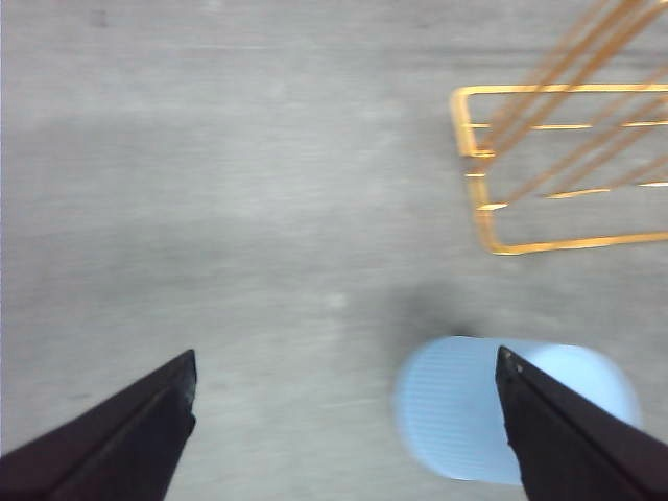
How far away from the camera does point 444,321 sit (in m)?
0.311

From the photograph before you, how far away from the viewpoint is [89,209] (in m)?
0.292

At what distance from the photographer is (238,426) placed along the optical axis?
273mm

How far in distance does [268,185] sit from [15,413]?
0.192m

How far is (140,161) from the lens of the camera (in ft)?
1.003

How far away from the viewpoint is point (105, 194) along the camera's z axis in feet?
0.971

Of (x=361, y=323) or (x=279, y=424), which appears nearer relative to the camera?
(x=279, y=424)

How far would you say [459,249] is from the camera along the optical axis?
327 mm

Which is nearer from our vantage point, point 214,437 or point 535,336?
point 214,437

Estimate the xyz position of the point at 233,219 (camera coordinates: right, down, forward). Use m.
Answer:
(-0.074, -0.019, 0.306)

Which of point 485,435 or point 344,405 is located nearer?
point 485,435

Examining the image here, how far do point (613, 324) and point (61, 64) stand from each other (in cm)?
41.3

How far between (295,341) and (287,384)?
1.01 inches

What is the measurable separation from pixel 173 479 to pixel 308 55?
290 millimetres

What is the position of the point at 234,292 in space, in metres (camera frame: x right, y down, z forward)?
(-0.070, 0.027, 0.293)

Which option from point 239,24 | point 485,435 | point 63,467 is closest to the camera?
point 63,467

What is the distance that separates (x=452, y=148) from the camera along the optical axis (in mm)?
348

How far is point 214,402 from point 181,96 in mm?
201

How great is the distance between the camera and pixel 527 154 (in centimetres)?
35.7

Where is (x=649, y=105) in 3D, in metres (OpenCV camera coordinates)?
(0.247, -0.118, 0.390)

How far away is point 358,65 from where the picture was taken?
1.162 ft

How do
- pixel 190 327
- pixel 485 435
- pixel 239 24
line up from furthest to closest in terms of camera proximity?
1. pixel 239 24
2. pixel 190 327
3. pixel 485 435

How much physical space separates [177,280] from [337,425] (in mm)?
130
